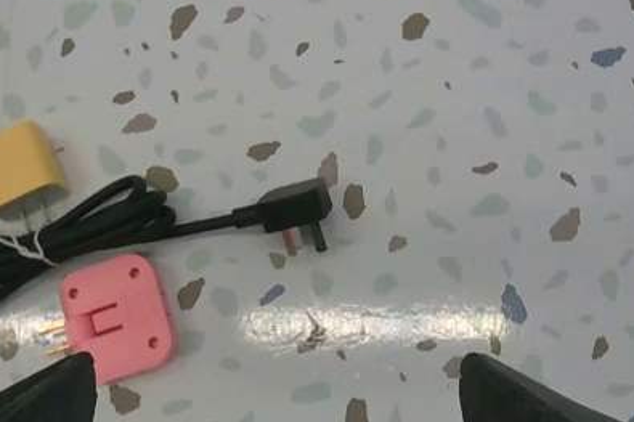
(1) Putting the black plug into the spot the pink adapter currently occupies means moving it which way in the image, right or left?
Solution: left
(2) Approaching the black plug to sweep it over to the pink adapter: come at it from the left or right, in camera terms?
Solution: right
